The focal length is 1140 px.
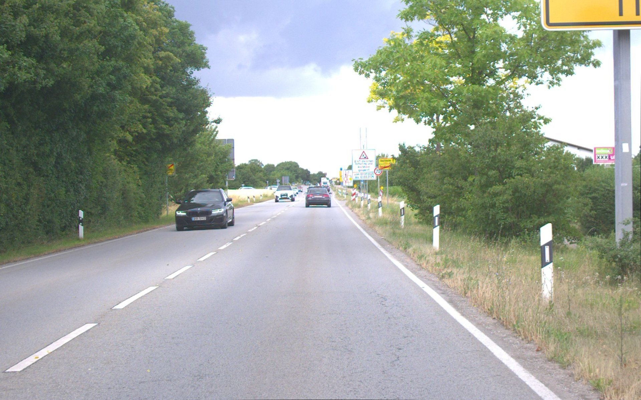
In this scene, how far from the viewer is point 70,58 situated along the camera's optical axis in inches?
1111

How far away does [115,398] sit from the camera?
26.8ft

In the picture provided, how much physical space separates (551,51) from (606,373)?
18.6 meters

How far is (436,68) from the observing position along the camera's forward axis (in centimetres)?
2617

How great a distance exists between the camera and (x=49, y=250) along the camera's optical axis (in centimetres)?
2827

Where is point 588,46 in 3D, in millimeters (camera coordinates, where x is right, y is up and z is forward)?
(6244, 3439, 26474)

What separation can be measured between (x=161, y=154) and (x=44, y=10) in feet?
75.9

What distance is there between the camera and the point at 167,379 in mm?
8906

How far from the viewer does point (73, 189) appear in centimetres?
3485

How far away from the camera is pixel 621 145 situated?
38351 mm

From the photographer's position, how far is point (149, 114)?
38.8m

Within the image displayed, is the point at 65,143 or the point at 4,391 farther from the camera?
the point at 65,143

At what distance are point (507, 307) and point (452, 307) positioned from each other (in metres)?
1.63

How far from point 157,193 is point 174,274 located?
30.8 meters

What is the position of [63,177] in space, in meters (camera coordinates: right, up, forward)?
(-7.57, 0.55, 33.98)

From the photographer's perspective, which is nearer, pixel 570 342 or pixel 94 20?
pixel 570 342

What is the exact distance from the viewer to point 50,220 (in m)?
33.3

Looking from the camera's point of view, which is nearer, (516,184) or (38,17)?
(516,184)

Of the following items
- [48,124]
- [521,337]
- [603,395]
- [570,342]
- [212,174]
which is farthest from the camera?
[212,174]

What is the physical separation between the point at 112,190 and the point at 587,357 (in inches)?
1283

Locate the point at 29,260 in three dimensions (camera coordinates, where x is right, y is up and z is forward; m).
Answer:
(-6.54, -1.45, 25.89)

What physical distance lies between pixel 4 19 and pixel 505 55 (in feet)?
36.0

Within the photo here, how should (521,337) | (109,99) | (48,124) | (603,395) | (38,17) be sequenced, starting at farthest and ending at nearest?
(109,99) > (48,124) > (38,17) > (521,337) > (603,395)
